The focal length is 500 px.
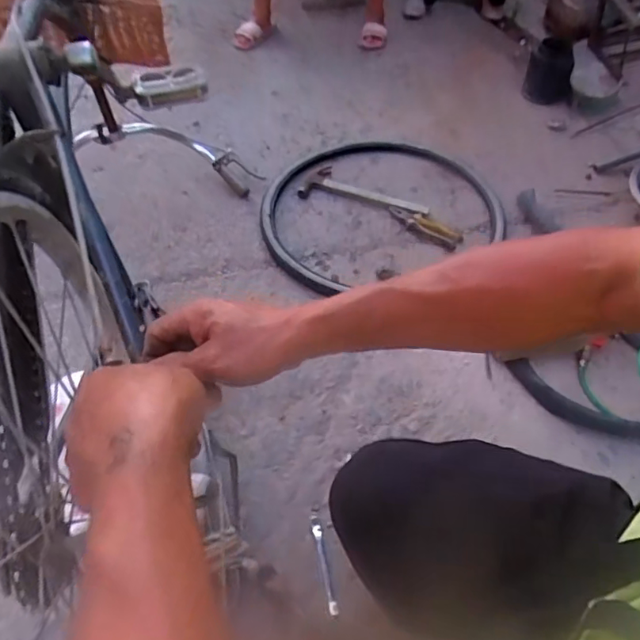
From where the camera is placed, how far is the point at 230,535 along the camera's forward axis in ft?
2.420

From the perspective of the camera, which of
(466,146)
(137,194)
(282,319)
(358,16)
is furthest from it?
(358,16)

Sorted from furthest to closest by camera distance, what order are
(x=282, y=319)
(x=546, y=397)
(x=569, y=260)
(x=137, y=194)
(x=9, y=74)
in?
(x=137, y=194) → (x=546, y=397) → (x=9, y=74) → (x=282, y=319) → (x=569, y=260)

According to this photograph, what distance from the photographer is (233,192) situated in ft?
4.184

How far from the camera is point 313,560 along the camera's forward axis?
76.9 cm

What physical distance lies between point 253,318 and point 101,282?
14.6cm

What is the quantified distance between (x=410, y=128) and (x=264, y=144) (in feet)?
1.443

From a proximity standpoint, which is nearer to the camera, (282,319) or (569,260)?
(569,260)

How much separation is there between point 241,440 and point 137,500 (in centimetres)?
66.2

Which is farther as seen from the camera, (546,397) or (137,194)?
(137,194)

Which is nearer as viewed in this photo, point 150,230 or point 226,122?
point 150,230

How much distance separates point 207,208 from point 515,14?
1.843 metres

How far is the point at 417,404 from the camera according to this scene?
3.111 feet

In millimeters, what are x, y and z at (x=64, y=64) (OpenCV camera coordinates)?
(-251, -253, 495)

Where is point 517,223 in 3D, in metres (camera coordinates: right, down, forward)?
(0.502, -0.245, 1.226)

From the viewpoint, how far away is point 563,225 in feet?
4.082

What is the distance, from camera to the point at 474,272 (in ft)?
1.239

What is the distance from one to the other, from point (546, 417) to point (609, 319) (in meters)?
0.618

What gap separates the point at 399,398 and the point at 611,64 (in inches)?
63.31

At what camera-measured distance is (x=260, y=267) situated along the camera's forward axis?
115.0 centimetres

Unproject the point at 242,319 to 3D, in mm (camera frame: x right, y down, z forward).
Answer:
(-61, -2, 410)

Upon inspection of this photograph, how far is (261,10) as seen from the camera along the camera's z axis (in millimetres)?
1796

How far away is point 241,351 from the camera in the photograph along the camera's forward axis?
1.301 ft
